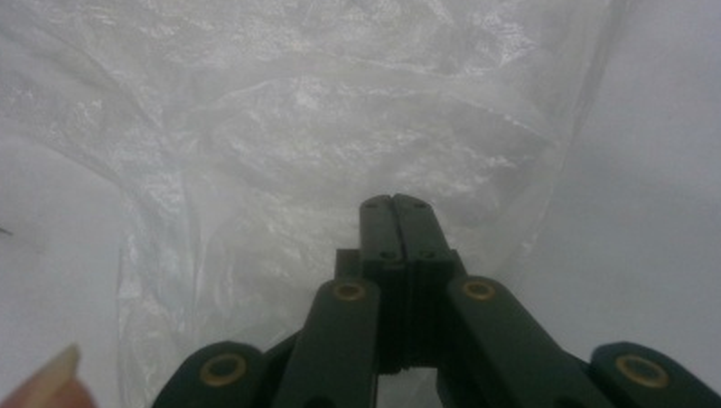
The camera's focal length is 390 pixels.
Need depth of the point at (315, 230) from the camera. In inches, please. 4.4 inches.
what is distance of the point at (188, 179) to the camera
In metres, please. 0.134 metres.
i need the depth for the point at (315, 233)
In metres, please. 0.110 metres.
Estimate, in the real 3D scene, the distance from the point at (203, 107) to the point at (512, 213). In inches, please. 4.4 inches.
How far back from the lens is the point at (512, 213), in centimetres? 12.5 centimetres.
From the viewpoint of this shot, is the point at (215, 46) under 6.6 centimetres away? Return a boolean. False
